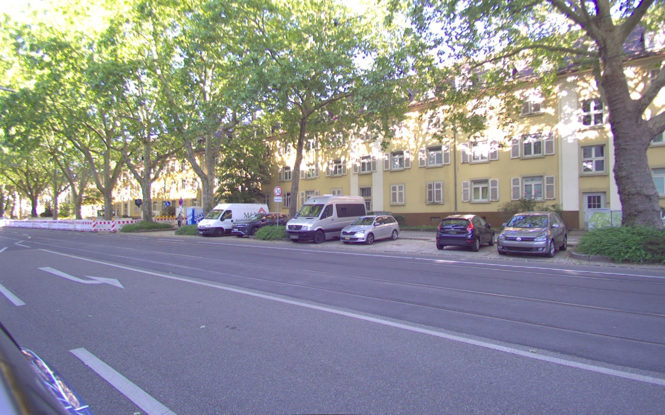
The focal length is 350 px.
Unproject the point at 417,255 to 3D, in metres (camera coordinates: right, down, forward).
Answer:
(3.54, 1.85, 13.56)

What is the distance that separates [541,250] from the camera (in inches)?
459

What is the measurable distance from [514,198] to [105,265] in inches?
962

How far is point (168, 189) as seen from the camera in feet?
179

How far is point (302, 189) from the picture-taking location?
37.2 meters

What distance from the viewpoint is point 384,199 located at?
1223 inches

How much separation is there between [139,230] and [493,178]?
3114 cm

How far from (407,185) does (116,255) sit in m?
22.5

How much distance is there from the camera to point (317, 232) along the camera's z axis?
1832cm

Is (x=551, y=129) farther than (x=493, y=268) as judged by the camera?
Yes

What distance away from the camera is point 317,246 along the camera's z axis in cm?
1787

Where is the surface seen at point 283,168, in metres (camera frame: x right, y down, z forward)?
(-4.95, -4.14, 39.33)

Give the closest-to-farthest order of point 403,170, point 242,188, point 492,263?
1. point 492,263
2. point 403,170
3. point 242,188

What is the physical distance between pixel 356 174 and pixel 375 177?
2152 millimetres

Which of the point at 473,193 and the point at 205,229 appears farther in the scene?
the point at 473,193

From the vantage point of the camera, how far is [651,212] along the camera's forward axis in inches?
445

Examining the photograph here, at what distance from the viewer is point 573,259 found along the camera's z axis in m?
11.5

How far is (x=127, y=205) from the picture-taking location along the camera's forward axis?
63644 millimetres

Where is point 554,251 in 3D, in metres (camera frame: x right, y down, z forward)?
(7.90, 1.53, 12.00)

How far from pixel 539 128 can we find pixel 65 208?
93.2 m

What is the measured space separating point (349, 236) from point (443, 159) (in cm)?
1413

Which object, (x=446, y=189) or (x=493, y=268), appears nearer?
(x=493, y=268)

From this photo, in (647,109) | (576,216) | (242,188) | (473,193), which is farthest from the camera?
(242,188)
